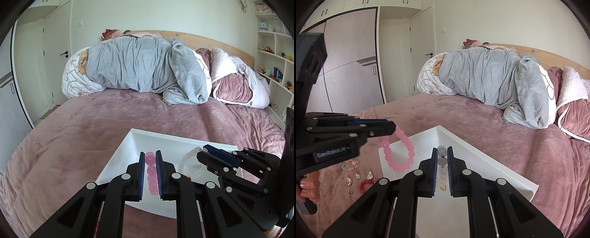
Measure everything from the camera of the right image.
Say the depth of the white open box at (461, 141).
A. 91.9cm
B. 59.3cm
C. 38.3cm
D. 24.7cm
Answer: D
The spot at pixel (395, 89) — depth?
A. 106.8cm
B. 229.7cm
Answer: B
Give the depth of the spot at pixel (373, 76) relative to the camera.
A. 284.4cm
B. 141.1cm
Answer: B
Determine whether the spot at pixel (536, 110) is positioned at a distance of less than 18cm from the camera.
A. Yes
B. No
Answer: B
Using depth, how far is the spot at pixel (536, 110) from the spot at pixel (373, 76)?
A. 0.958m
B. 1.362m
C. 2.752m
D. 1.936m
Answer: D
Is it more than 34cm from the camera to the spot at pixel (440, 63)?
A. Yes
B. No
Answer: A
